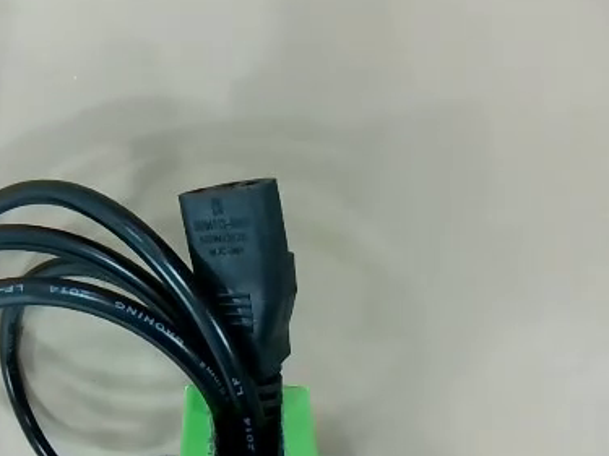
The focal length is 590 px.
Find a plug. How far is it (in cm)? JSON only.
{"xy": [241, 250], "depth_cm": 12.6}
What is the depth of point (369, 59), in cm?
16.5
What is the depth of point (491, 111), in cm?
16.8
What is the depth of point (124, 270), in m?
0.134
